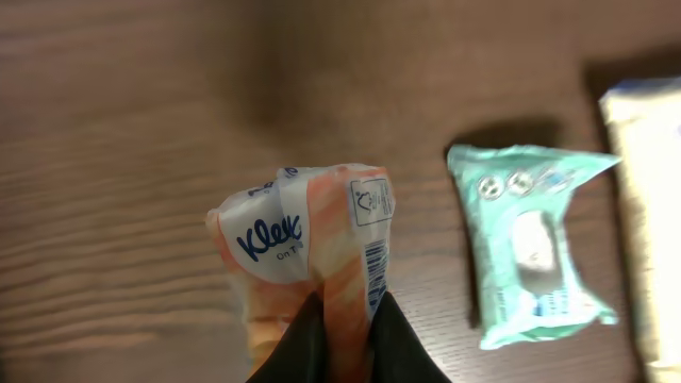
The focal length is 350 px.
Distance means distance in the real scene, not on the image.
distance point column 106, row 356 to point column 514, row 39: 34 cm.
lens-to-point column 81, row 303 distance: 23 cm.
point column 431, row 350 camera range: 23 cm.
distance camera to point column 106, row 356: 23 cm.
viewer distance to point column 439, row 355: 23 cm.
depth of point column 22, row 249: 22 cm.
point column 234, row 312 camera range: 23 cm.
